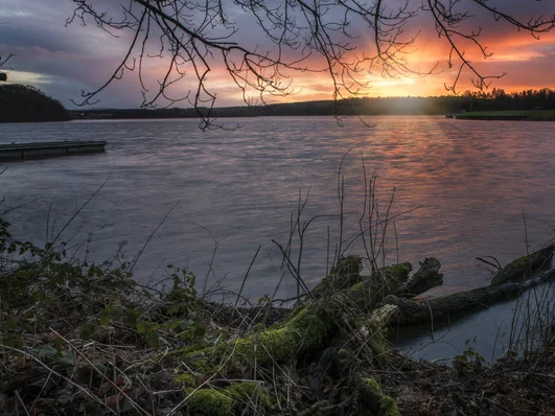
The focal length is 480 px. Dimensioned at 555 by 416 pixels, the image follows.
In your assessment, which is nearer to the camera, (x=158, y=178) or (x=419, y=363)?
(x=419, y=363)

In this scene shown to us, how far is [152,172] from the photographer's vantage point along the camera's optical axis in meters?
30.1

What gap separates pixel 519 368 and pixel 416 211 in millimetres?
13367

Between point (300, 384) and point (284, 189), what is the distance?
19686 millimetres

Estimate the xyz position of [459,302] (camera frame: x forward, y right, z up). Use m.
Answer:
(6.97, 2.68, -1.40)

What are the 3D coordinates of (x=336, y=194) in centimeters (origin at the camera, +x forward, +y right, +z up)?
(2113, 260, 58)

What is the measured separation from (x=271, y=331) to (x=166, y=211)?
14777 mm

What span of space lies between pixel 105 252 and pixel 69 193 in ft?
36.8

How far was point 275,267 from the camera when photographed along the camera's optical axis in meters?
9.95

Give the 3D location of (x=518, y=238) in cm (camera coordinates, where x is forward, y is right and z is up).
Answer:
(1251, 642, -82)

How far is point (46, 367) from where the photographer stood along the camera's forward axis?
2429mm

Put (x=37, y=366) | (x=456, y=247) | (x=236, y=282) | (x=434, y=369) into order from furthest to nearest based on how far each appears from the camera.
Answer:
(x=456, y=247) → (x=236, y=282) → (x=434, y=369) → (x=37, y=366)

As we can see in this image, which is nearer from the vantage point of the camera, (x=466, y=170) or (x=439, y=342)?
(x=439, y=342)

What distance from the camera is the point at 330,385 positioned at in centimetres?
335

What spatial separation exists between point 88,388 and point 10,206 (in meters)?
18.7

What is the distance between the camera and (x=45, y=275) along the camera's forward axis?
4692 mm

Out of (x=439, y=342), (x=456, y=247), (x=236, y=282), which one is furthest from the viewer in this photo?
(x=456, y=247)

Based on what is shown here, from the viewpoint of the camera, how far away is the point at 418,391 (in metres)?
3.48

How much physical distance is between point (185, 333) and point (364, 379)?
53.8 inches

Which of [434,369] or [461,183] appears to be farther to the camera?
[461,183]

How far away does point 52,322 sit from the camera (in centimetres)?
396

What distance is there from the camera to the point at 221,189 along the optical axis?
2325cm

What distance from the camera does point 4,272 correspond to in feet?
16.6
